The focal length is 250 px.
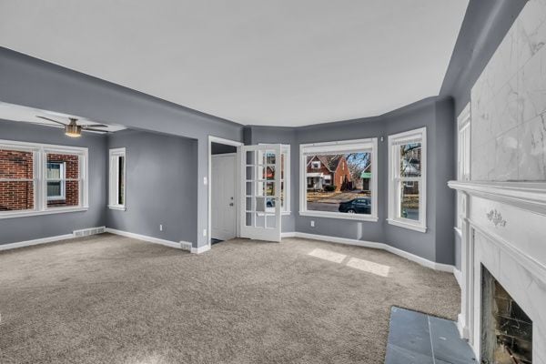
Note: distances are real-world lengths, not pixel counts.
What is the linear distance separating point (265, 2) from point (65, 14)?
54.3 inches

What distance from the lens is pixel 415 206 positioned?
4.10 metres

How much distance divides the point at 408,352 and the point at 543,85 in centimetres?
191

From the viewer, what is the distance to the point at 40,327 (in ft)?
7.32

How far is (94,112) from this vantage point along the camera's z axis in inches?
115

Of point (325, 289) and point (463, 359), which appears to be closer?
point (463, 359)

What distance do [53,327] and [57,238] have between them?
404 centimetres

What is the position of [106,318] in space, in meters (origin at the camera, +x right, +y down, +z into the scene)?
(-1.56, 1.28, 2.36)

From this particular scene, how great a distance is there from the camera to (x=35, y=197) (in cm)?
507

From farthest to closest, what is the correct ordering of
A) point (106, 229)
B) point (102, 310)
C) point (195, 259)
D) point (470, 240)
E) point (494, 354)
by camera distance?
point (106, 229)
point (195, 259)
point (102, 310)
point (470, 240)
point (494, 354)

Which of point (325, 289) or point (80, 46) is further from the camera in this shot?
point (325, 289)

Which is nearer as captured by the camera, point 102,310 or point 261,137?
point 102,310

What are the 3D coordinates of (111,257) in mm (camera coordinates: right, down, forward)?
(-2700, 1255, 4223)

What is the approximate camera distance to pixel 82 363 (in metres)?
1.80

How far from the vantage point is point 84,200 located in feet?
19.0

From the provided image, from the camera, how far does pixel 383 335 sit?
212 centimetres

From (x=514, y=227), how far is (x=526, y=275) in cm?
22

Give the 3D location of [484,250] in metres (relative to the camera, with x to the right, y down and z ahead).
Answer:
(1.43, 0.47, 1.71)

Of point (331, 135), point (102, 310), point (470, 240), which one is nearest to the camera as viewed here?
point (470, 240)

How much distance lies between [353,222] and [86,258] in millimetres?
4691

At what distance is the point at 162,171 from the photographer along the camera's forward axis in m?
5.04

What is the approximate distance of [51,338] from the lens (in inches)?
81.4

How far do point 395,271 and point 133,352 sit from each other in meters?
3.19
